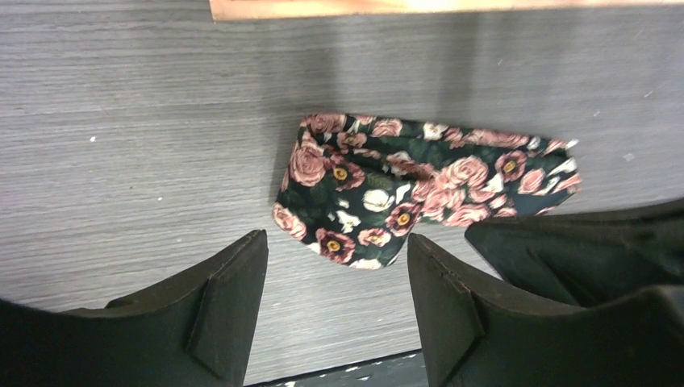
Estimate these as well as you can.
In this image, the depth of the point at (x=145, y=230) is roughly 21.0 cm.
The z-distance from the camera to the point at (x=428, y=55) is 20.6 cm.
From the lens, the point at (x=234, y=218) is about 22.1 cm away.
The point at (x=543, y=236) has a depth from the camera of 15.4 cm.
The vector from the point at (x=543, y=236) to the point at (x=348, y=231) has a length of 9.3 cm.
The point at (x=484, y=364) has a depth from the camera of 7.0 cm.
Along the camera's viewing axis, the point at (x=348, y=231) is 19.0 cm out.
